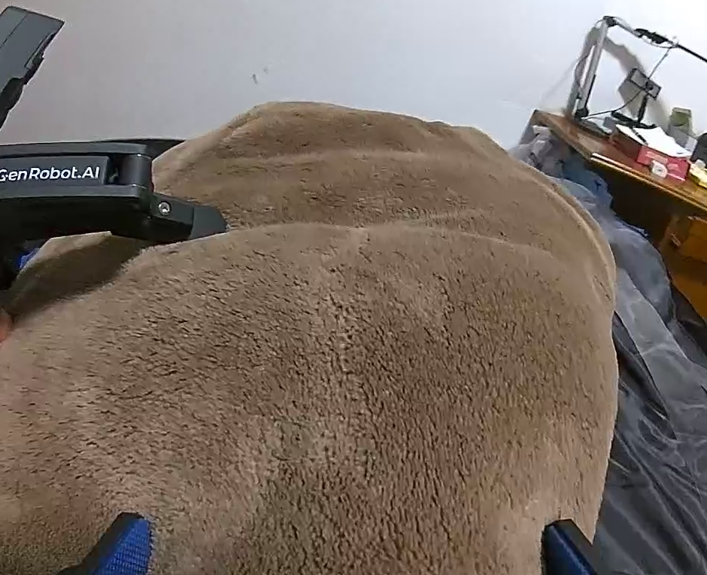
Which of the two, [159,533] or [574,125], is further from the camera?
[574,125]

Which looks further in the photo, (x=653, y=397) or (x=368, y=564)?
(x=653, y=397)

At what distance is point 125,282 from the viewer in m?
0.15

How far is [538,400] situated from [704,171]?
6.370 feet

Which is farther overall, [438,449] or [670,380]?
[670,380]

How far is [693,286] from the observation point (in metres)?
1.34

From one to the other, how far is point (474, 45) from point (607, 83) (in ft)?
1.84

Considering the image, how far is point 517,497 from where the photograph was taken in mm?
95

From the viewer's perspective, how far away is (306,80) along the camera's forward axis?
5.069 ft

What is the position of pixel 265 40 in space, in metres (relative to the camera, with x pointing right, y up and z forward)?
(-0.292, 0.879, 1.443)

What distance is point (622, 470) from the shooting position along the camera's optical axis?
0.638ft

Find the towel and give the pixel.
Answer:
(309,386)

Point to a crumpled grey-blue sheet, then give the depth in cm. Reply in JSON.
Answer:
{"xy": [679, 424], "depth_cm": 22.0}

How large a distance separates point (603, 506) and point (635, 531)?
2.2cm

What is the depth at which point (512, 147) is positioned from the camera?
172.2cm

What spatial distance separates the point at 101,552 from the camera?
0.241ft

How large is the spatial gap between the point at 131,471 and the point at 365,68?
5.459ft

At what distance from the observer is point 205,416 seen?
0.358ft

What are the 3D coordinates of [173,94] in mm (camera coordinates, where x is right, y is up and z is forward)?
(-637, 733, 1509)
